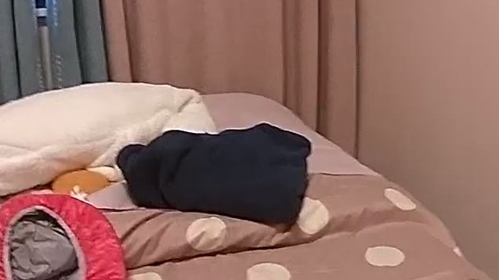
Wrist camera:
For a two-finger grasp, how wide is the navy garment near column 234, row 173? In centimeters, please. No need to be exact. It measures about 14 cm.
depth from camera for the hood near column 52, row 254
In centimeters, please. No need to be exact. Its depth is about 67 cm.
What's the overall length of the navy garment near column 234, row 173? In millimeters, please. It's 322 mm long.
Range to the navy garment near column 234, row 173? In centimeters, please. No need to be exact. It's about 80 cm away.
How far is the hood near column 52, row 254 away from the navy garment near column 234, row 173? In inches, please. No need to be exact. Just about 13 in.
